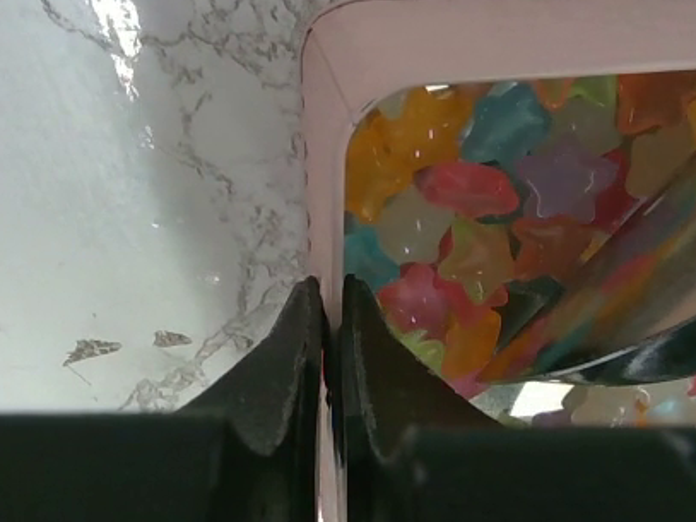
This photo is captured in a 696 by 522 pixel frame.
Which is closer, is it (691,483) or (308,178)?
(691,483)

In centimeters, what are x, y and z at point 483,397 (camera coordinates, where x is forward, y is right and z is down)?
(18.6, 3.7, 3.7)

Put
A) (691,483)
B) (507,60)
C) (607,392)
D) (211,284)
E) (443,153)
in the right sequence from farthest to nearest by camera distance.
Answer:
(607,392)
(211,284)
(443,153)
(507,60)
(691,483)

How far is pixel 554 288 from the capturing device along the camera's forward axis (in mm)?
167

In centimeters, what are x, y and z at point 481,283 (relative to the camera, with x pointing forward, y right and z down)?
(16.3, 3.2, 0.5)

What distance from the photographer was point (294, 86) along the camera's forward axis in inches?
5.61

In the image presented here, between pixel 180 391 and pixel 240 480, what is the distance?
149 millimetres

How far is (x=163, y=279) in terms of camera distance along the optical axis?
163mm

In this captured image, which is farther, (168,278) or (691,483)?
(168,278)

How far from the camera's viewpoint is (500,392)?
18.6cm

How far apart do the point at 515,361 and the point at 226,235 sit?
8.0 centimetres

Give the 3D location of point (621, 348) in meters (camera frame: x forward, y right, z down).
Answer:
(0.158, 0.064, 0.020)

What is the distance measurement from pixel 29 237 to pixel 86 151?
26 mm

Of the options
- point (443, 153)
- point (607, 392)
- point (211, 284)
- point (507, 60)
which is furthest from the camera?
point (607, 392)

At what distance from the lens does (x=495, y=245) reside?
0.158m

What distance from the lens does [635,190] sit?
0.506ft

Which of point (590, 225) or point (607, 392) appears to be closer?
point (590, 225)

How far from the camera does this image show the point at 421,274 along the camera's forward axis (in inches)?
6.29

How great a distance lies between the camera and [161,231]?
156 millimetres

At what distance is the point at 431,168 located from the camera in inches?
5.73

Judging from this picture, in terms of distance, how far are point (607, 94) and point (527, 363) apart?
0.069 metres

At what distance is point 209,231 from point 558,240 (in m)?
0.083

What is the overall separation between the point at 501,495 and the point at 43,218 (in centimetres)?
14.1
